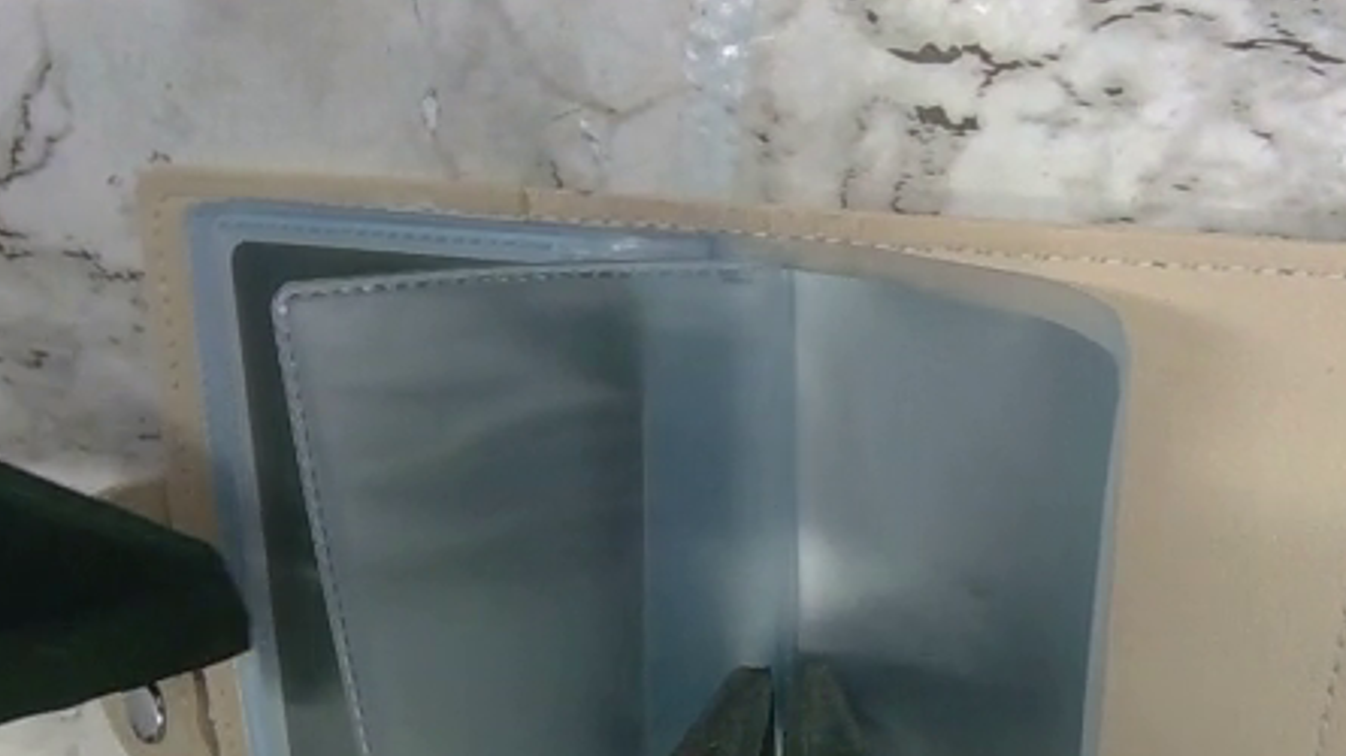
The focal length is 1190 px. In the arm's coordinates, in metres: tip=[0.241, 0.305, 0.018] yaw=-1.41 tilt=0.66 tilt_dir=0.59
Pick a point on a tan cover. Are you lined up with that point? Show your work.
Tan cover: pixel (1283, 355)
Going straight down, the gripper lands at: (796, 682)
Gap right in the picture ≈ 0.056 m
Gap up in the picture ≈ 0.044 m
Picture right, in the arm's axes = (cos(yaw), sin(yaw)) = (cos(-1.41), sin(-1.41)) = (0.160, -0.987)
Picture up, in the arm's axes = (-sin(yaw), cos(yaw)) = (0.987, 0.160)
Move = gap right * picture right + gap up * picture up = 0.056 * (0.160, -0.987) + 0.044 * (0.987, 0.160) = (0.052, -0.048) m
New position = tip + move = (0.241, 0.305) + (0.052, -0.048) = (0.293, 0.257) m
Distance to move = sqrt(0.052^2 + (-0.048)^2) = 0.071 m
Lined up (within 0.02 m)? 0.071 >= 0.02, so no
